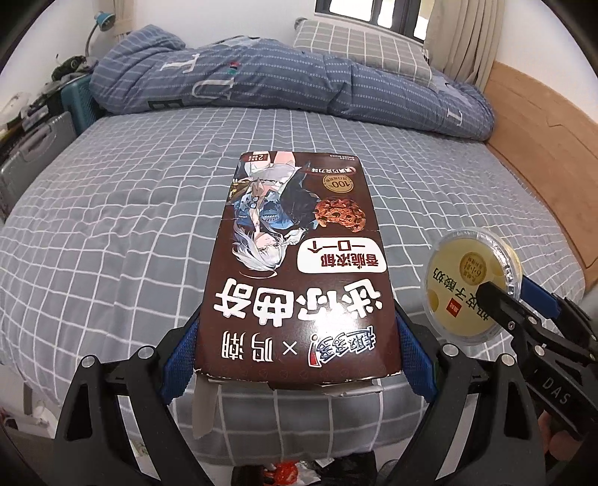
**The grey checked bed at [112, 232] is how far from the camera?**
Approx. 25.9cm.

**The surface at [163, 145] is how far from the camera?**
Approx. 45.8cm.

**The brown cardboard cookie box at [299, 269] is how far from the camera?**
Approx. 10.6cm.

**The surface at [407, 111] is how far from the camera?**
Approx. 68.4cm.

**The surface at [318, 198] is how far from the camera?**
Approx. 13.2cm.

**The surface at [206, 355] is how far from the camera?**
Approx. 8.3cm.

